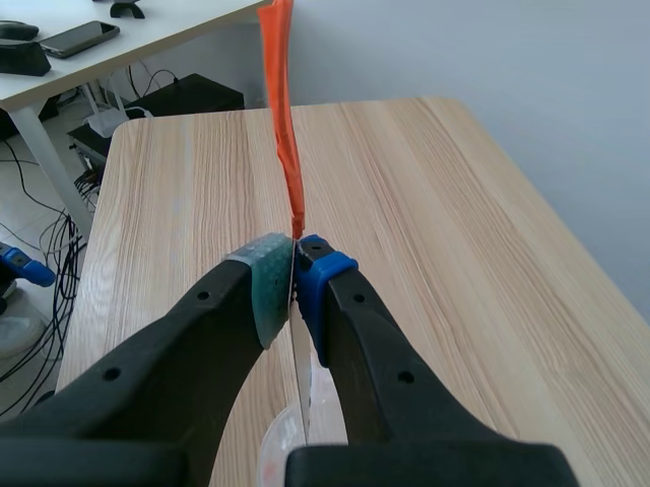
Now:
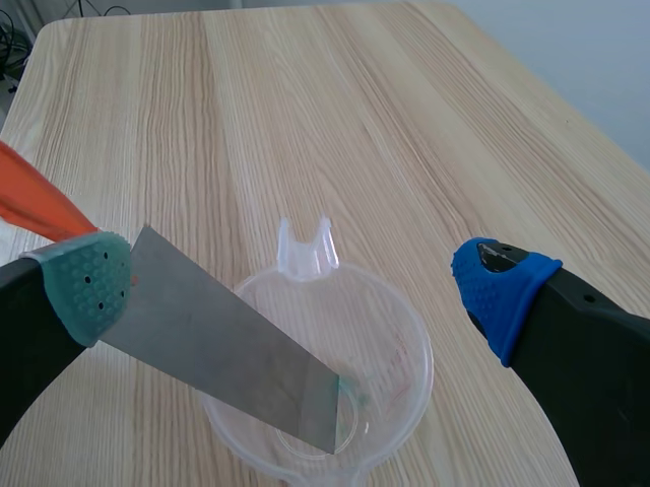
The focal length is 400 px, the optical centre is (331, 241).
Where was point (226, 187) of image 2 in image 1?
hidden
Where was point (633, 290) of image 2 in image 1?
[581, 396]
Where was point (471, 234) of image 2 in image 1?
[457, 341]
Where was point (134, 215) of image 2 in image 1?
hidden
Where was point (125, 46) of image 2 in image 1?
[181, 147]
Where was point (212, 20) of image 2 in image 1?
[252, 121]
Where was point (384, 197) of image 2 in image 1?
[387, 303]
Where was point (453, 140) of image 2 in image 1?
[448, 248]
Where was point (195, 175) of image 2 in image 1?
hidden
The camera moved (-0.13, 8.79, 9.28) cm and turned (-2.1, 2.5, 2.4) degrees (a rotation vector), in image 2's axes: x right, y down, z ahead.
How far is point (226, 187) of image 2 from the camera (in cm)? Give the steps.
Same point in image 1: hidden, so can't triangulate
Estimated depth ≈ 34.2 cm
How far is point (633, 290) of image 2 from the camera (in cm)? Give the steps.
Same point in image 1: (581, 396)
Lens distortion: small
With the camera's turn undone = (581, 396) rotated by (2.1, -2.5, -2.4) degrees = (560, 366)
Shift in y = 366 - 290 = 76 px
Pixels from centre = 366 - 241 = 125 px
Depth = (focal length × move down - pixels from centre × move ahead) / shift = (400 × 8.79 - 125 × 9.28) / 76 = (3516 - 1160) / 76 = 2356 / 76 = 31.0 cm
